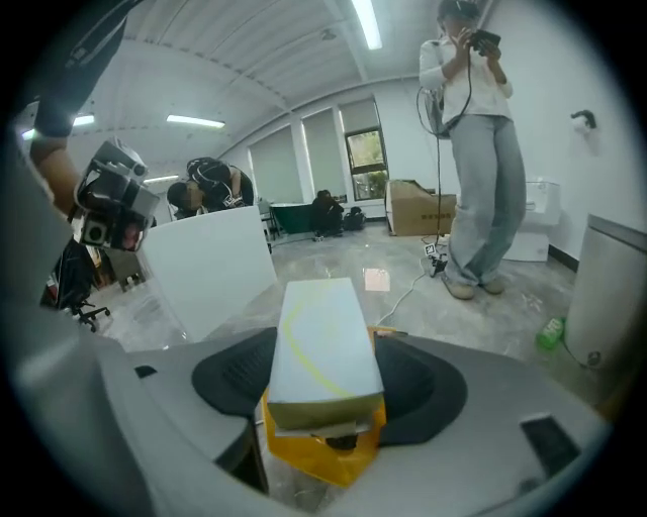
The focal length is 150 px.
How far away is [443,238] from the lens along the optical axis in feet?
4.143

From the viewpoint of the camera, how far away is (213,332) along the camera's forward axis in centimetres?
69.5

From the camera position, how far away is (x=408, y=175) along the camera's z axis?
2.292 m

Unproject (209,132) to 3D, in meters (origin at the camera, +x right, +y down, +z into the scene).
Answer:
(-2.778, -3.016, 2.573)

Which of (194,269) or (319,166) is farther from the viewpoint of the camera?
(319,166)

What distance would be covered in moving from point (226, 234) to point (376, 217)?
8.762 ft

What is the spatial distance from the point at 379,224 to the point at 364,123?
2022mm

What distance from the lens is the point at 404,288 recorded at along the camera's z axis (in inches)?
30.44

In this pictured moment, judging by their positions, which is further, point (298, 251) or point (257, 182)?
point (257, 182)

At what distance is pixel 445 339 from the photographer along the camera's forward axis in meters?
0.416

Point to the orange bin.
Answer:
(327, 457)

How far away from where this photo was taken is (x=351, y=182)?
9.399 ft

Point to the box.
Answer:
(319, 345)

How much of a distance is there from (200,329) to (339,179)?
125.83 inches

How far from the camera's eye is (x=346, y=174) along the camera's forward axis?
2838mm

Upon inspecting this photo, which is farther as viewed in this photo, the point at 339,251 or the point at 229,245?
the point at 339,251

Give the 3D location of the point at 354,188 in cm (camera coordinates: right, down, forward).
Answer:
(60.0, -139.4, 292.5)

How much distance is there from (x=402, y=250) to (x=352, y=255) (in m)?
0.455

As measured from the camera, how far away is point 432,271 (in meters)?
0.821
